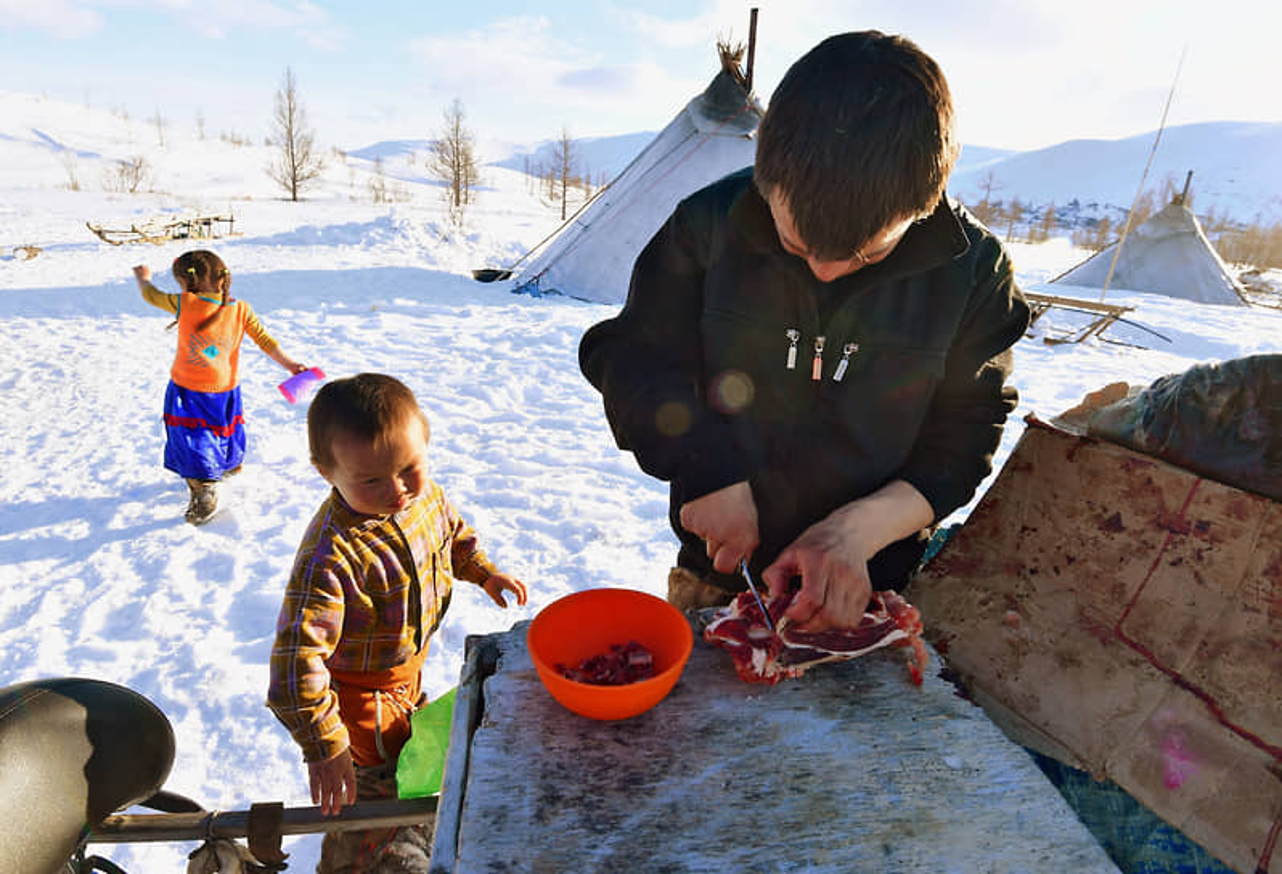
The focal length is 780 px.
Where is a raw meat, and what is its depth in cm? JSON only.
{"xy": [812, 645], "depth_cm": 103.8}
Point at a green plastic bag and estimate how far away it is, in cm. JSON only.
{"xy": [426, 749], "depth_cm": 118.1}
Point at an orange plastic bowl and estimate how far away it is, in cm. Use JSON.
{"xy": [596, 637], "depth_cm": 109.4}
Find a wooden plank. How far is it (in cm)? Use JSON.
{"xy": [240, 821], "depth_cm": 111.0}
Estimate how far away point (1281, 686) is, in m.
1.059
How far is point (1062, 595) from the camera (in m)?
1.259
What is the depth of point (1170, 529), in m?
1.167
